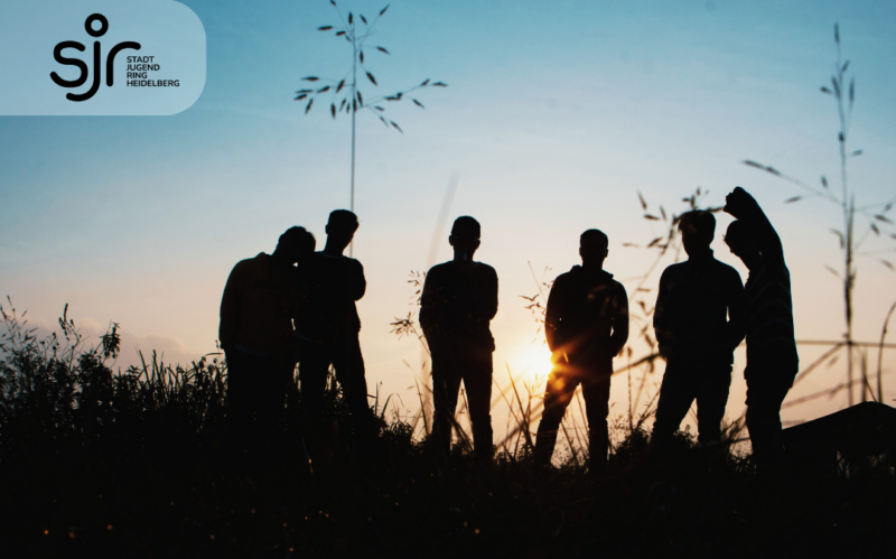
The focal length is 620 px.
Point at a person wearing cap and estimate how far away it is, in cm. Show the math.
Location: (763, 325)
Endpoints: (745, 191), (774, 466)
Size in pixels = sqrt((774 - 745)^2 + (466 - 191)^2) = 277 px
Actual size: about 193.0 cm
Depth = focal length * actual size / size in pixels = 620 * 193.0 / 277 = 432.0 cm
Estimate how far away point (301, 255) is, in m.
5.10
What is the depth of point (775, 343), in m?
4.29
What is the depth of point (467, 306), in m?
5.18
